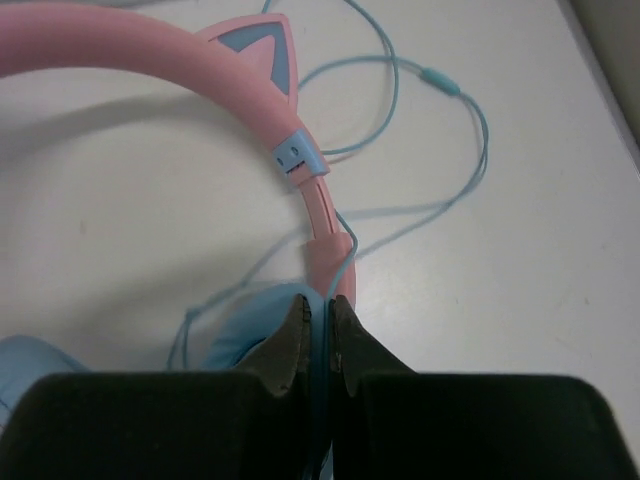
Let me know the depth of the cat ear @ [258, 51]. Give it in centimeters. Roughly is fine.
Answer: 20 cm
Let me know the depth of the pink headband @ [151, 55]. Give it in centimeters. Roughly is fine.
Answer: 17 cm
Let me know the depth of the point at [599, 114]. Give it in centimeters. Roughly is fine.
Answer: 27 cm
Let me know the depth of the point at [325, 257]. Give it in centimeters. Roughly is fine.
Answer: 21 cm
Let me know the depth of the point at [98, 322]. Give it in centimeters. Roughly is fine.
Answer: 19 cm
Let me know the depth of the point at [244, 21]. Give it in centimeters. Roughly is fine.
Answer: 20 cm
How far into the scene is the point at [362, 178], counting from the camera? Give it in centimeters. Roughly is fine.
Answer: 23 cm
Distance from camera to the point at [277, 164]: does it exceed 14 cm?
Answer: Yes
